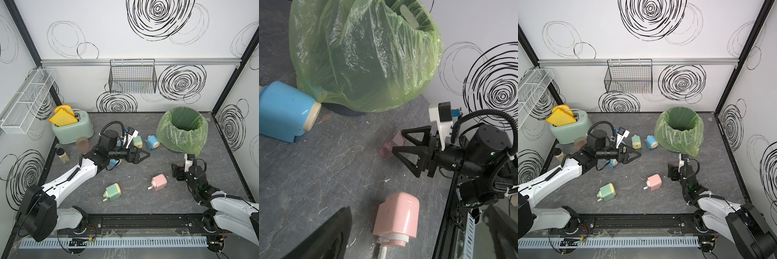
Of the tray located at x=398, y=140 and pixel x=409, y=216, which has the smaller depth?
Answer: Pixel x=409, y=216.
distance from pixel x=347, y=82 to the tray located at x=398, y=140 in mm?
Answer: About 229 millimeters.
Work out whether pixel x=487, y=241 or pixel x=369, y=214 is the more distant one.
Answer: Pixel x=487, y=241.
